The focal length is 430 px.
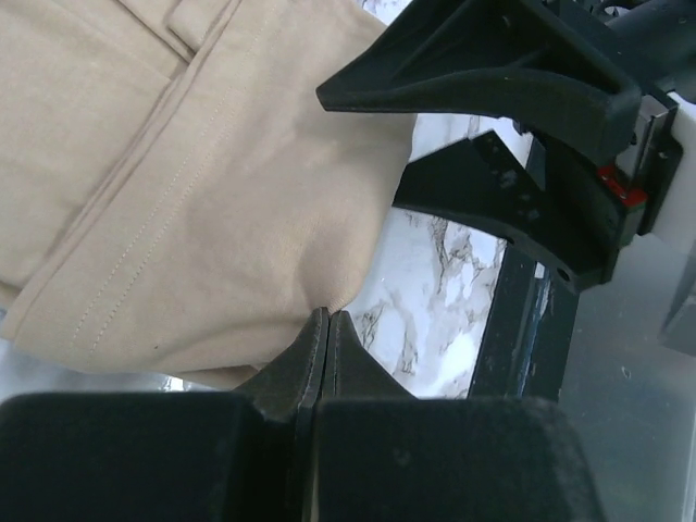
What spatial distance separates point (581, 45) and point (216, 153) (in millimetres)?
148

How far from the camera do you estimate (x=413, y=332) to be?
293mm

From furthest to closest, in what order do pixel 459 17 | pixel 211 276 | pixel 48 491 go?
pixel 211 276
pixel 459 17
pixel 48 491

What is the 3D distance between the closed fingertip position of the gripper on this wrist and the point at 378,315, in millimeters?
130

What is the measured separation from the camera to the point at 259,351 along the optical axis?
17.7 centimetres

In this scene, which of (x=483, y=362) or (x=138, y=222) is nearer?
(x=138, y=222)

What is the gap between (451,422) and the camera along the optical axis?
32 mm

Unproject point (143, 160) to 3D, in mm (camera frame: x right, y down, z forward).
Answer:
(-91, -46, 185)

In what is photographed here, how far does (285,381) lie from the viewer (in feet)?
0.279

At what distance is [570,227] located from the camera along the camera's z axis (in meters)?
0.189

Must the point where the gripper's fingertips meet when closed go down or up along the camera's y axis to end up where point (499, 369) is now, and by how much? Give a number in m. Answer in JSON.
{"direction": "down", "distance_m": 0.066}

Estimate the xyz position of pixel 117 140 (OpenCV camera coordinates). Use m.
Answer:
(-0.101, -0.054, 0.183)

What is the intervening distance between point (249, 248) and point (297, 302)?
0.102ft

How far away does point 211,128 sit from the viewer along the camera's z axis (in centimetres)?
19.6

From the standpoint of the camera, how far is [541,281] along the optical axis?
1.264 ft

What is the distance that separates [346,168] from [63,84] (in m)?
0.121

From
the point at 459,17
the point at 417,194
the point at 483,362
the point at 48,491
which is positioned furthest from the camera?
the point at 483,362

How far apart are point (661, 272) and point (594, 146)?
0.542 m

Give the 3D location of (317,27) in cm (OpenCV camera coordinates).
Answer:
(-1.8, -12.9, 22.8)

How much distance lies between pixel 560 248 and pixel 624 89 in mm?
88

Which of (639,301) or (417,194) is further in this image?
(639,301)

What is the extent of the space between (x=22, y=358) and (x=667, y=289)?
671 mm

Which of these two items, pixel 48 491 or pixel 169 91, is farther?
pixel 169 91

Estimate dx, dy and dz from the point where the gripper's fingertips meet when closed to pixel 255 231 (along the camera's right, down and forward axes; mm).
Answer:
(-35, -34, 34)

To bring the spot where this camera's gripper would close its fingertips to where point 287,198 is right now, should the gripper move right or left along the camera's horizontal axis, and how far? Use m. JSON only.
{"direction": "left", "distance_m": 0.022}

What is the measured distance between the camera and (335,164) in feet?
0.648

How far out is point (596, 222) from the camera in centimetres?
16.8
